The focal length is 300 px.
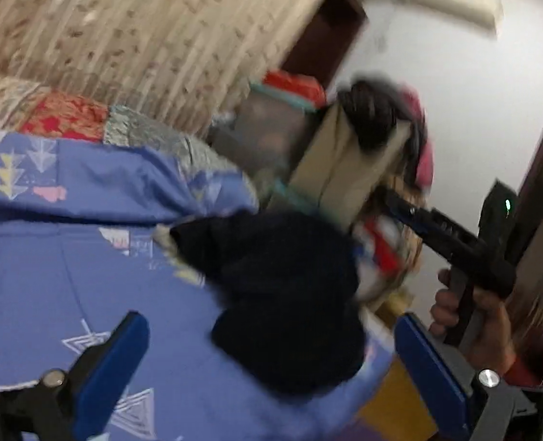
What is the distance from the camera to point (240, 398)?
1.424 ft

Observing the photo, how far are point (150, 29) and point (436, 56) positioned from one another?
194.0 centimetres

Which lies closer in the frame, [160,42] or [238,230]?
[238,230]

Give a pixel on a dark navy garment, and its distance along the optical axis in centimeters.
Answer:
[285, 296], 64.3 centimeters

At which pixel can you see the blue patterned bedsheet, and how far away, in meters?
(24, 248), 0.449 meters

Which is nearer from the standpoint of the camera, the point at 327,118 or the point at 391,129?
the point at 391,129

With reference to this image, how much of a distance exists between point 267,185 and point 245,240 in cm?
68.1

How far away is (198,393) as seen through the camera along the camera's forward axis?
1.330 ft

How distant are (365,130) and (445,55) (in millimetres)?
1461

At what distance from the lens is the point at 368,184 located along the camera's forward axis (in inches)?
42.49

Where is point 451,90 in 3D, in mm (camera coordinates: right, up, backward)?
(1278, 940, -1692)

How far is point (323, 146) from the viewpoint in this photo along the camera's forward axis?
3.955 ft

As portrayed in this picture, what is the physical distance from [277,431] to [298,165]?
3.633ft

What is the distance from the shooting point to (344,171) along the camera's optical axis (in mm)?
1144

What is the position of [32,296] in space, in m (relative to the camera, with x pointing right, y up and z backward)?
(-0.411, -0.124, -0.376)

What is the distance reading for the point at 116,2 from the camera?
0.917 meters

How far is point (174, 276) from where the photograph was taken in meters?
0.678

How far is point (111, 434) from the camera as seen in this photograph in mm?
265

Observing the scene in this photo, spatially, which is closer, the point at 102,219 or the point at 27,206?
the point at 27,206
